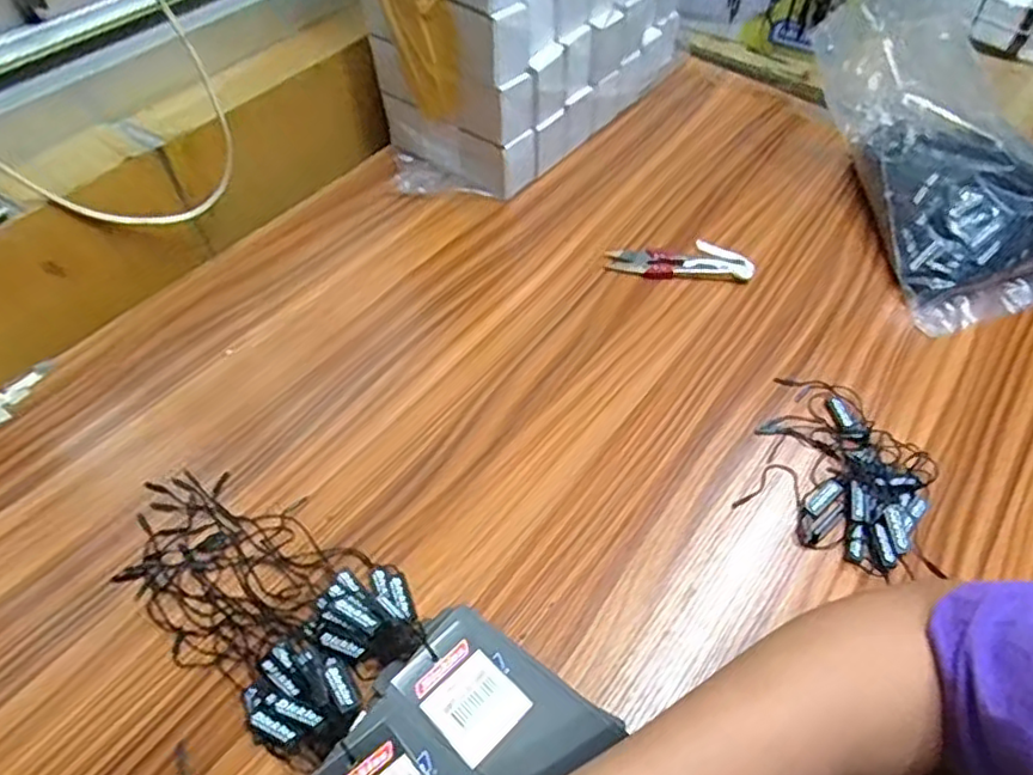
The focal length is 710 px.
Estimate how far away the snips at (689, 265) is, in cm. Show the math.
Endpoints: (606, 256), (754, 264)
Real size ≈ 10.9 cm
Size in the image = √((754 - 606)² + (264 - 256)²) = 148 px
Distance from the camera = focal length · real size / size in the image = 710 · 10.9 / 148 = 52.3 cm
